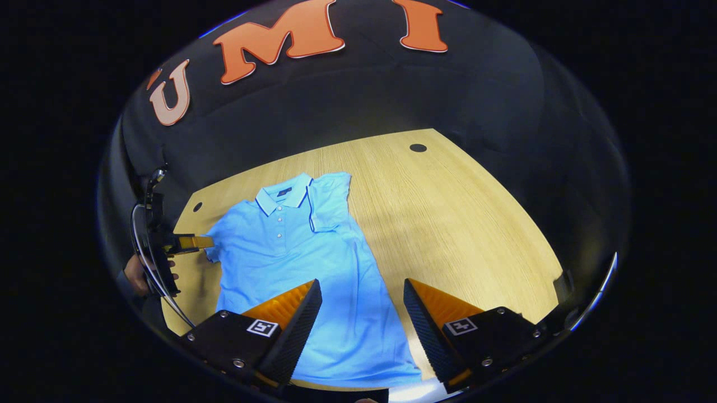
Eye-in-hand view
Relative to the spot at pixel column 446, row 301, the spot at pixel column 357, row 304 is further back by 5.7 inches.
Along the camera's viewing axis, the spot at pixel column 351, row 151 is 21.1 inches out.
Comparing how far the spot at pixel column 320, row 216 and the spot at pixel column 297, row 270 are from the camera, the farther is the spot at pixel column 320, row 216.
The distance separating the spot at pixel column 446, row 301 and the spot at pixel column 351, row 151 is roughly 20.6 inches.
The distance from the camera to the spot at pixel column 405, row 192 is 15.3 inches.
Measured from the camera, the spot at pixel column 443, row 89 is 16.7 inches away.
The segment joining the spot at pixel column 297, row 270 and the spot at pixel column 357, row 304 has a length of 4.9 inches.
